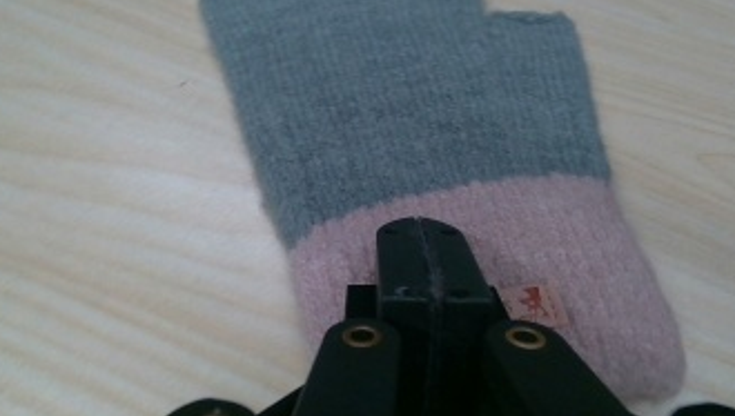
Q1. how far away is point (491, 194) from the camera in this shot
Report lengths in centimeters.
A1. 13.1 centimeters.

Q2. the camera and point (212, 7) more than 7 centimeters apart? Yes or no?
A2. Yes.

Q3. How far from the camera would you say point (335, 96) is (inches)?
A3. 5.8 inches, roughly.

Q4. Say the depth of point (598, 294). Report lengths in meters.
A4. 0.104 meters from the camera.

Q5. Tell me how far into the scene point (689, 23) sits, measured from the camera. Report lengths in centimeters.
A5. About 16.5 centimeters.

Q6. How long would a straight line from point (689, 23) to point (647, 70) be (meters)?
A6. Around 0.027 meters, point to point.

